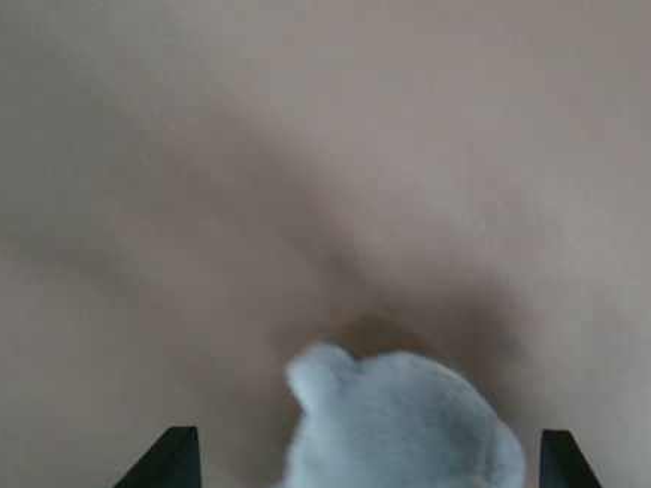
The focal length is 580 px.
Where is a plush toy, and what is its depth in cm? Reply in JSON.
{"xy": [406, 469], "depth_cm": 19.1}
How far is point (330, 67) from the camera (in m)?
0.22
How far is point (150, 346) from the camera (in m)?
0.23
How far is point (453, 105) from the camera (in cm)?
23.5
